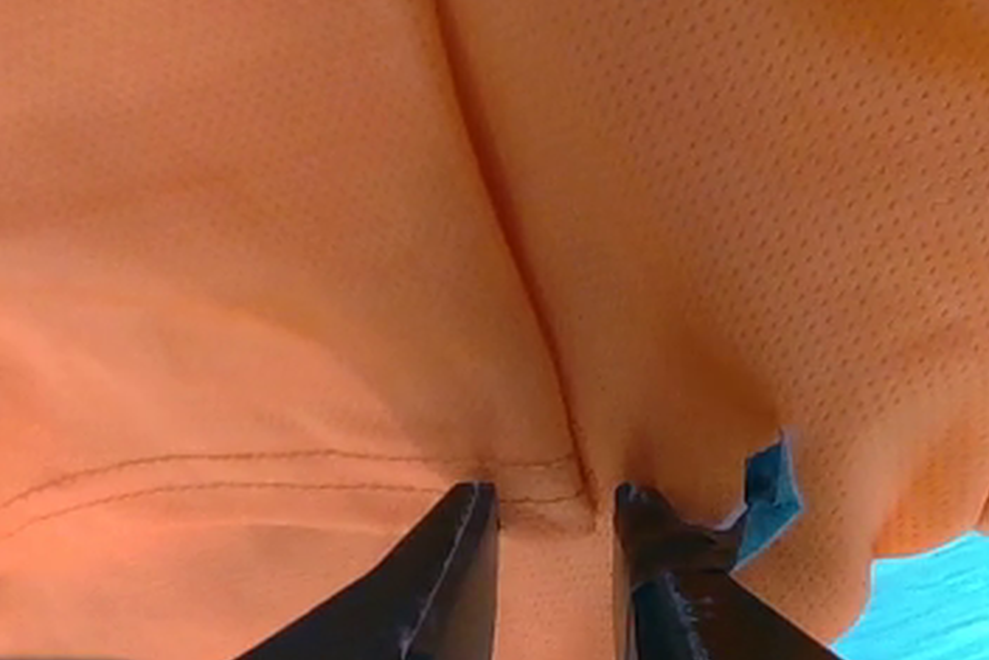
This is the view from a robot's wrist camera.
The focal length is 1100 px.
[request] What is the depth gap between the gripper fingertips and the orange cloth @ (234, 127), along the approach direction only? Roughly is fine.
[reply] approx. 2cm
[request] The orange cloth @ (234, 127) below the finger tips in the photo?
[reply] no
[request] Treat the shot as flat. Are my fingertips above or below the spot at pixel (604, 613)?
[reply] above
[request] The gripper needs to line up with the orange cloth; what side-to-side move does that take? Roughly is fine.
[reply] 4cm left
